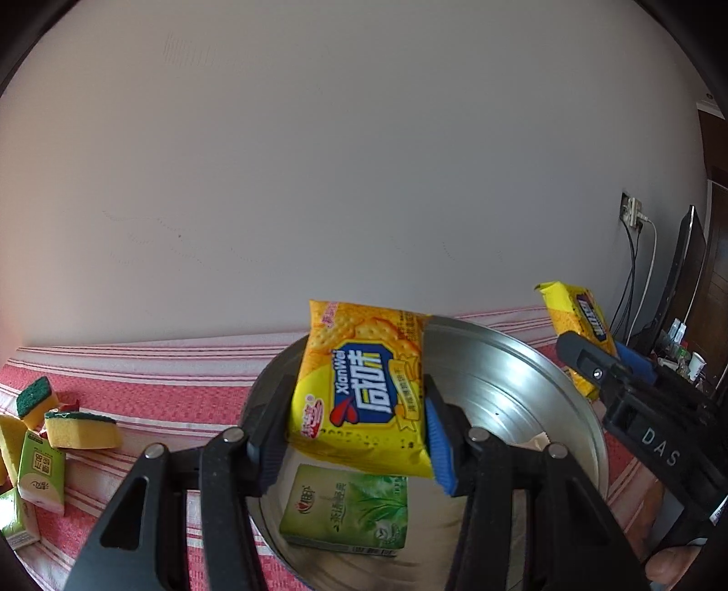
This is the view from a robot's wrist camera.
- camera depth of pixel (417, 452): 77 mm
- estimated depth of pixel (209, 221): 272 mm
- distance pixel (456, 262) to pixel (153, 363): 418 mm
- est. distance pixel (496, 310) to pixel (342, 122): 369 mm
- pixel (417, 452)–pixel (209, 221) distance: 305 mm
- camera depth of pixel (153, 363): 264 mm
